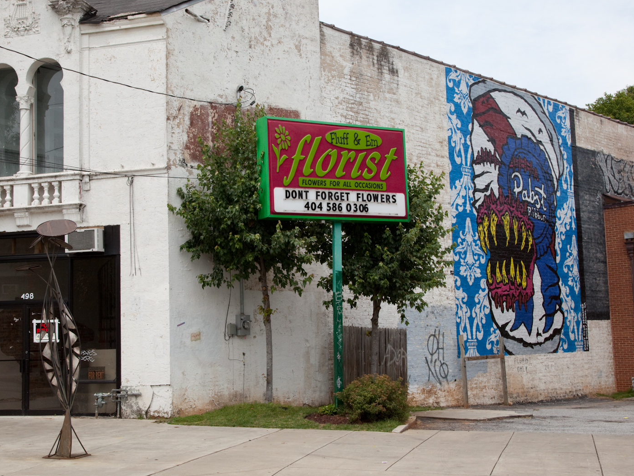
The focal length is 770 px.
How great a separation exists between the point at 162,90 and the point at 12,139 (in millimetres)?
3548

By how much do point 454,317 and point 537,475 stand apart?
39.3 ft

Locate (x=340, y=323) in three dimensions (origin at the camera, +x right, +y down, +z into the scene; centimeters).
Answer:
(43, 158, 1439)

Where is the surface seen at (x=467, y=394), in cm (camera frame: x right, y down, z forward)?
(402, 419, 2086)

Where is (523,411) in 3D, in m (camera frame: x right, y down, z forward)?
(5.10, 4.28, 19.29)

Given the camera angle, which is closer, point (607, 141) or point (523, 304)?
point (523, 304)

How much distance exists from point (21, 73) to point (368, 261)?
789 cm

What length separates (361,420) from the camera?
13.6m

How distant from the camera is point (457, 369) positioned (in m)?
21.1

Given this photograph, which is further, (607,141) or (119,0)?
(607,141)

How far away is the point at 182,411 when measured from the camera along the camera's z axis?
14.4m

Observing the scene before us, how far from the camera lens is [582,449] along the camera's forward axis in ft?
36.8

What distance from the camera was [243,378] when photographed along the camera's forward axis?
15693 millimetres

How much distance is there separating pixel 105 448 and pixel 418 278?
687 centimetres

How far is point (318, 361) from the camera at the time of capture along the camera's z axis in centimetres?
1735

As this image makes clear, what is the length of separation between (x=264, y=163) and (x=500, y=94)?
12.2 m

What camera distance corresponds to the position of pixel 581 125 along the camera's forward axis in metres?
27.1

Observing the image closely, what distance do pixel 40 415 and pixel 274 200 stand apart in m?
6.20

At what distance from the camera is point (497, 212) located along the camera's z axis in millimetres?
23189

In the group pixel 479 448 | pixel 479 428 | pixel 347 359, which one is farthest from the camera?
pixel 347 359

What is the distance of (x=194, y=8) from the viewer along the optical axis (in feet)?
50.6

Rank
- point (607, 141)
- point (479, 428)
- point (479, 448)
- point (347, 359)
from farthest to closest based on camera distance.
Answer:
1. point (607, 141)
2. point (347, 359)
3. point (479, 428)
4. point (479, 448)

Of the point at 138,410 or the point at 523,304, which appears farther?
the point at 523,304
